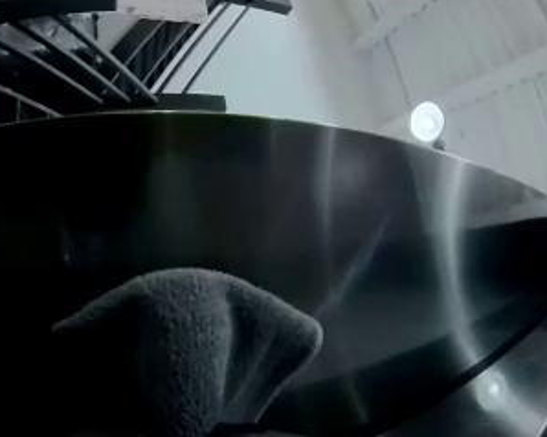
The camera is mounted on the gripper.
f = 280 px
Which object lies further away from the lens, the dark grey fleecy cloth @ (186, 344) or the spot at pixel (272, 270)? The spot at pixel (272, 270)
The spot at pixel (301, 342) vs the spot at pixel (223, 358), which is nearer the lens? The spot at pixel (223, 358)
Which sits in front relative to the camera, the spot at pixel (90, 63) or the spot at pixel (118, 296)? The spot at pixel (118, 296)
